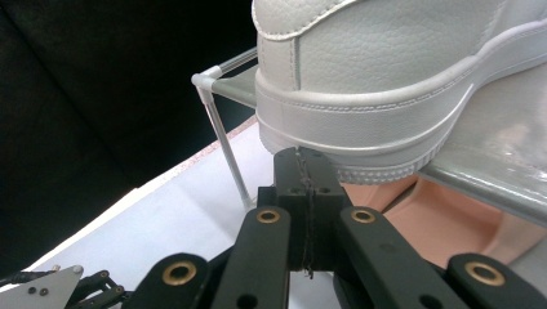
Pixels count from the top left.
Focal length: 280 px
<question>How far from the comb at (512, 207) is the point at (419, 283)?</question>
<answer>Not in the image</answer>
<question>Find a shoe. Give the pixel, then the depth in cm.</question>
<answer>(387, 71), 8.3 cm</answer>
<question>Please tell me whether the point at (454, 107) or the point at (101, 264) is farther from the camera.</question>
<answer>The point at (101, 264)</answer>
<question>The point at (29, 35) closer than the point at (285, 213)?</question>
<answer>No</answer>
